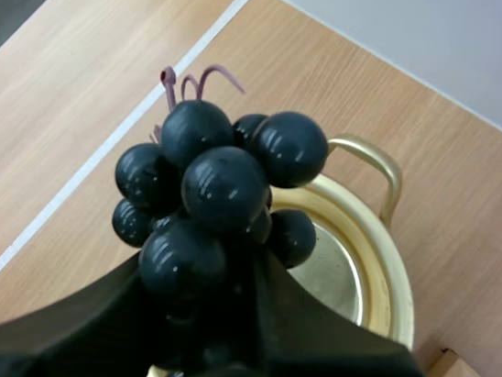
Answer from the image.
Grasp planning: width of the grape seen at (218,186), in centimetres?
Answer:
2.3
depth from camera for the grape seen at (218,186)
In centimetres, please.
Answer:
9.0
